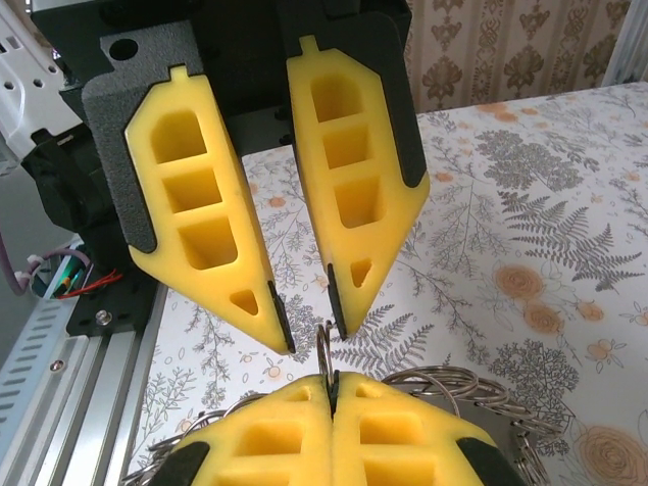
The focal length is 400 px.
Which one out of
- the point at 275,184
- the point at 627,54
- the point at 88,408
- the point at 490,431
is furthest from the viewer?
the point at 627,54

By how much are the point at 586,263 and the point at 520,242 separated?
0.058 meters

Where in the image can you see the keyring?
[324, 350]

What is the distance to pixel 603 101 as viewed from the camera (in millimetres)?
584

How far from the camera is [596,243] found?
1.224 ft

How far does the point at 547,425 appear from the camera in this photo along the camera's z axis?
25.3 centimetres

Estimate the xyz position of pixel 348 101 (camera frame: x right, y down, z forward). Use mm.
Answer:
(6, -33, 93)

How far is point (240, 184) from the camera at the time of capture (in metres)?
0.089

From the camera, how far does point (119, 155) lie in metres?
0.083

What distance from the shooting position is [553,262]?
0.360 meters

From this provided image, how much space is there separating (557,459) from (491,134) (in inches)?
16.74

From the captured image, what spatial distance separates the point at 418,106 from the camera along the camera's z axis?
2.285 feet

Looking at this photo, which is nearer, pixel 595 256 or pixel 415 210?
pixel 415 210

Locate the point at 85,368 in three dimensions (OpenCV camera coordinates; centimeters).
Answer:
(-19.9, 10.4, 33.1)

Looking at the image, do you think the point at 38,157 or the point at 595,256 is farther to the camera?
the point at 595,256

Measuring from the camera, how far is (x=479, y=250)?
383mm

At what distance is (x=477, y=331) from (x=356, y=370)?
0.334 feet

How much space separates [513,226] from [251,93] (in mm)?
354
